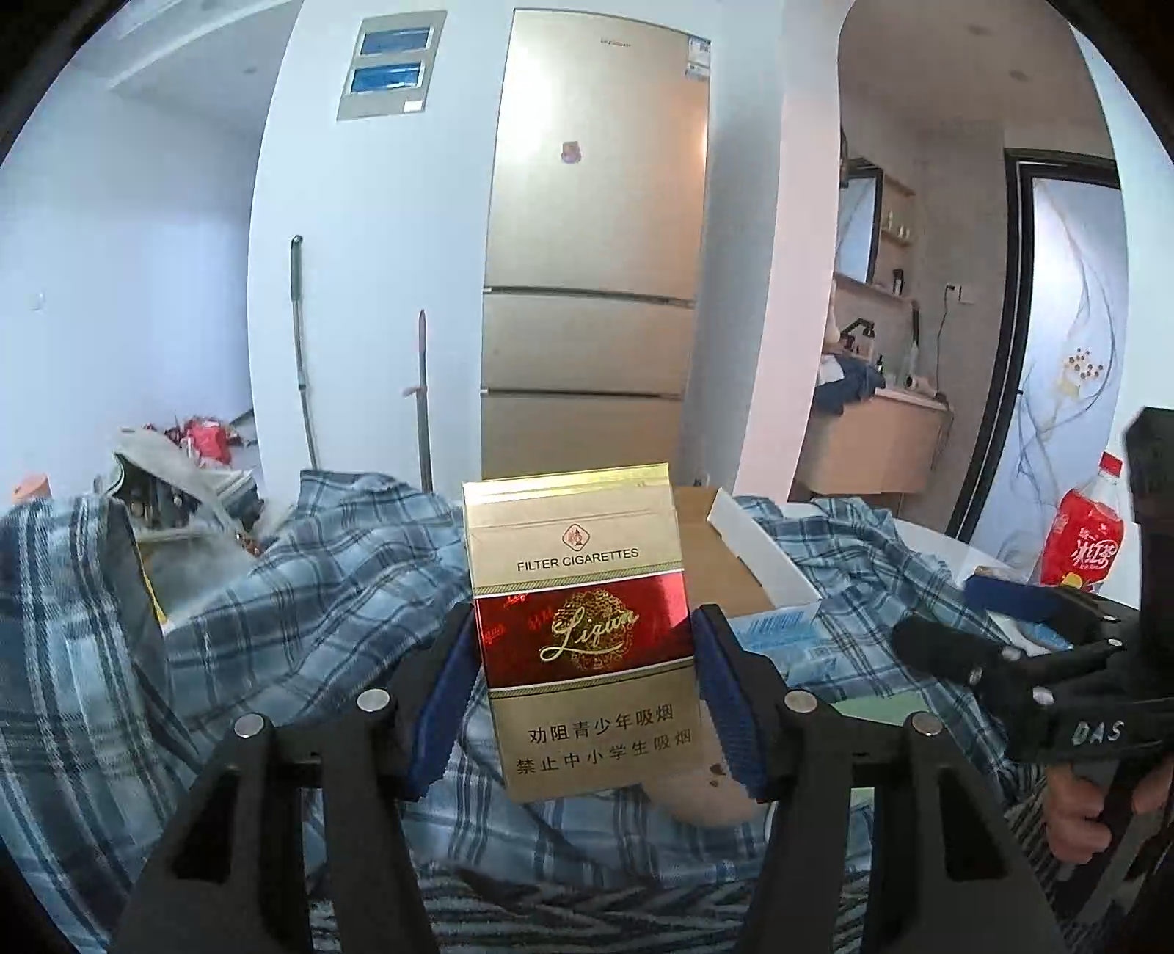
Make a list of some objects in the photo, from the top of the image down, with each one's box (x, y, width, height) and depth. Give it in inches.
1. gold refrigerator: [481, 10, 229, 468]; 34.9 in
2. mirror: [835, 160, 48, 123]; 56.5 in
3. open cardboard box: [643, 487, 177, 340]; 15.5 in
4. blue plastic package: [729, 611, 111, 77]; 10.3 in
5. green flat object: [834, 691, 93, 117]; 8.1 in

